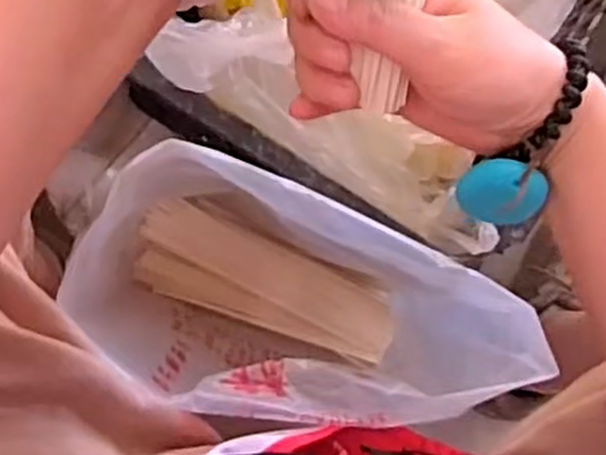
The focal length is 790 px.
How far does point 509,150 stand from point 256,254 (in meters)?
0.423

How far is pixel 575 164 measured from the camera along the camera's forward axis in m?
0.323

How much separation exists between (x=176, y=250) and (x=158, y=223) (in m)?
0.029

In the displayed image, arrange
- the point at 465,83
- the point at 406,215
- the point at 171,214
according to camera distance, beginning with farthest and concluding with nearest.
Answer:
1. the point at 171,214
2. the point at 406,215
3. the point at 465,83

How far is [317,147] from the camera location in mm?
543

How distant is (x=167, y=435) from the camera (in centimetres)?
48.0

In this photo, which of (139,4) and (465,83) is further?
(465,83)

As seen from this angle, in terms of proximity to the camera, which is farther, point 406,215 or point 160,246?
point 160,246

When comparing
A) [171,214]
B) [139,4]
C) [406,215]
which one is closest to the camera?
[139,4]

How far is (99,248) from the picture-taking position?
464 millimetres

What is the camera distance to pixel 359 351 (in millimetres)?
713

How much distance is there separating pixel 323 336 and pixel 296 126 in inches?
9.72

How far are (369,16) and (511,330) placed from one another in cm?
32.9

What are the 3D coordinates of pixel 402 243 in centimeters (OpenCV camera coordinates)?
(6.1, 1.0, 48.1)

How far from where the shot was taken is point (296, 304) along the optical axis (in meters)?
0.721

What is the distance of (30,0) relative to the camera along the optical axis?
0.254 m

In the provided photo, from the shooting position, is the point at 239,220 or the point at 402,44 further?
the point at 239,220

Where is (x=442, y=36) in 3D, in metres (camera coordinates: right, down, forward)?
(0.053, -0.073, 0.297)

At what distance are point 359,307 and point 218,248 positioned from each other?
0.139m

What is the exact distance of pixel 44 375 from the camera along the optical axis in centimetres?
38.1

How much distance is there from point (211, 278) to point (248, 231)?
2.32 inches

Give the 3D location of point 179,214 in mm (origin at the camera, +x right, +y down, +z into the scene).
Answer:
(-110, -12, 716)

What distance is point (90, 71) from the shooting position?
0.275 meters
